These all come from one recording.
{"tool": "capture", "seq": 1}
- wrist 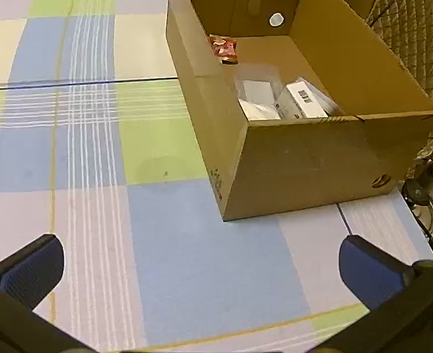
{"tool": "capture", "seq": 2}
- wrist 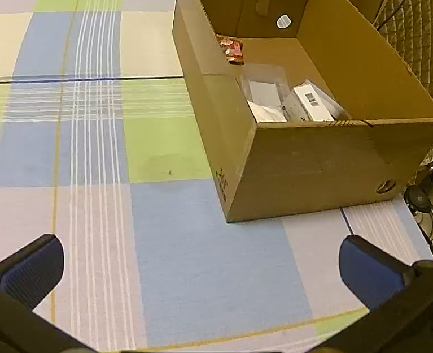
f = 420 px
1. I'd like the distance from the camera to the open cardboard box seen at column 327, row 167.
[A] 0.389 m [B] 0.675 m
A
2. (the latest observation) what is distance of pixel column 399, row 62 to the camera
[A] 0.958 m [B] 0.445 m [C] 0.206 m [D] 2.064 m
B
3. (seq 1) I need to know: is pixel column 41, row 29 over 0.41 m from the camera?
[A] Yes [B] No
A
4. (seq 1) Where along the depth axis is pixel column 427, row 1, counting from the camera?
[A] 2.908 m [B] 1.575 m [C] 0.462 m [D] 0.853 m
D
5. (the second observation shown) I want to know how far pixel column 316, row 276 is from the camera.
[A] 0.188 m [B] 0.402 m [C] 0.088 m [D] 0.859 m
B
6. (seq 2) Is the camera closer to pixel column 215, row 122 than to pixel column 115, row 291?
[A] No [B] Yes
A
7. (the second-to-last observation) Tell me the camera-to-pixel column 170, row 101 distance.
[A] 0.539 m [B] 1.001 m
A
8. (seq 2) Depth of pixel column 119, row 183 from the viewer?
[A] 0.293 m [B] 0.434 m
B
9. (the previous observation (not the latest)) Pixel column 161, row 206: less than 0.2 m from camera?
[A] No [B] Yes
A
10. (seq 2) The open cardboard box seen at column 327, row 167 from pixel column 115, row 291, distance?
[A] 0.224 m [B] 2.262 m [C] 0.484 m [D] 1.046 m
A
